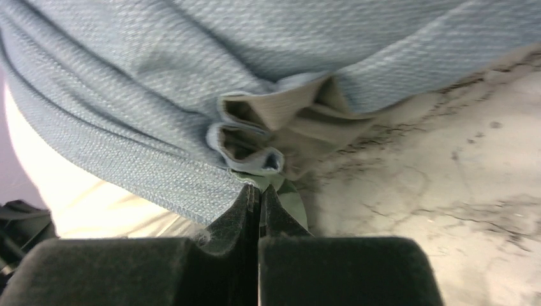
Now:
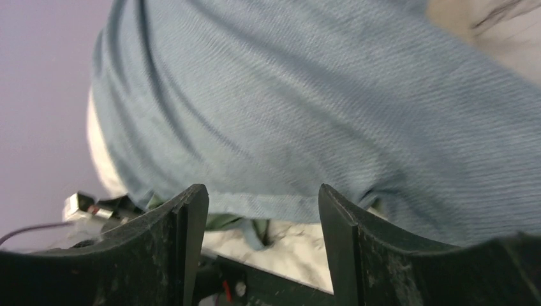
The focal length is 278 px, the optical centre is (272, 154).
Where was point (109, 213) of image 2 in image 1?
hidden
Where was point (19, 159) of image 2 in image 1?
out of view
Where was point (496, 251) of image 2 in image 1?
on the gripper
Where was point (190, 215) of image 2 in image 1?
on the gripper
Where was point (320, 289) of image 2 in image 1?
out of view
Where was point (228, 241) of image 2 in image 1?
hidden
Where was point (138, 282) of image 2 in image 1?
on the gripper
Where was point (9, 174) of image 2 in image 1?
out of view
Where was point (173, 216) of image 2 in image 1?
on the gripper
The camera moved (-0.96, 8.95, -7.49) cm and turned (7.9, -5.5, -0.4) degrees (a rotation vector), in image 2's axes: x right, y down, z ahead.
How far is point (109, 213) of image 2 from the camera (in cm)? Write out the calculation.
In image 1: hidden, so can't triangulate
Depth by eye ≈ 42.4 cm
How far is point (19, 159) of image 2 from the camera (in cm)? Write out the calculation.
In image 1: out of view, so can't triangulate
Depth by eye ≈ 62.0 cm
